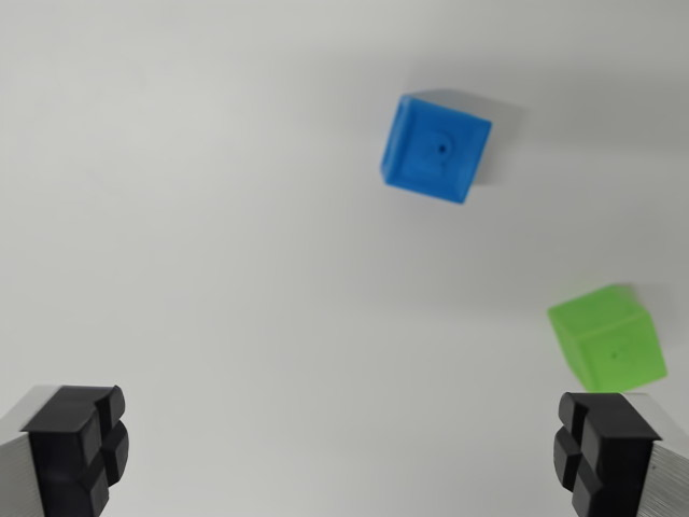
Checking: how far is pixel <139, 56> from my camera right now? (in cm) Around 37.4cm.
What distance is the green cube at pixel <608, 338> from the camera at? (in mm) Around 375mm.
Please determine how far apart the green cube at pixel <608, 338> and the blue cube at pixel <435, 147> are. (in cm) Around 17.8cm.
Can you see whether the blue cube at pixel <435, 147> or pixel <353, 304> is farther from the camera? Pixel <353, 304>.
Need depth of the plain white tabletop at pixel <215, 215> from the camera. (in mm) Around 408mm.
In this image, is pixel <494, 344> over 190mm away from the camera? Yes.
